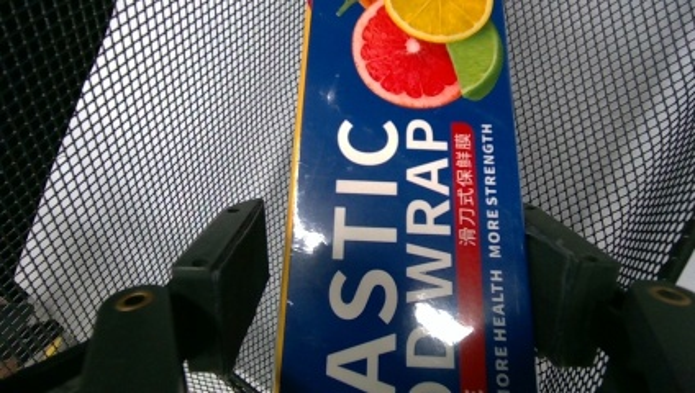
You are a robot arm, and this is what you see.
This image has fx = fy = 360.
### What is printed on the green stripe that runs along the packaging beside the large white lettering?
The stripe is red, not green, and it has Chinese characters printed on it.

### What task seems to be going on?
Gripping a packaged item in a mesh container

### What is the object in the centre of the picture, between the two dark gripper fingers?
It is a box of plastic food wrap.

### What is the distance between the point at (145,158) and the box located at (402,203), measured point to point? Answer in m. Roughly is fine.
0.24

